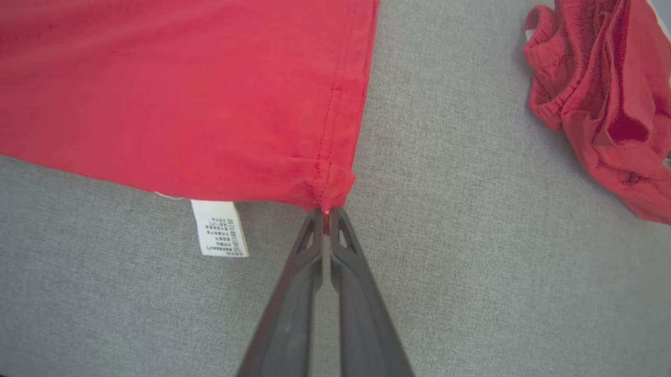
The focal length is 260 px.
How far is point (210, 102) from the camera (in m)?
0.15
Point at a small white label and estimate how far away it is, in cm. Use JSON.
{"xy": [217, 219], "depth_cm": 12.9}
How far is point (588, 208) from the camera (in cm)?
19.2
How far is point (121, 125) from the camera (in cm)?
14.4
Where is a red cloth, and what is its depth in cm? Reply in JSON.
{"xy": [597, 50], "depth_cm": 15.8}
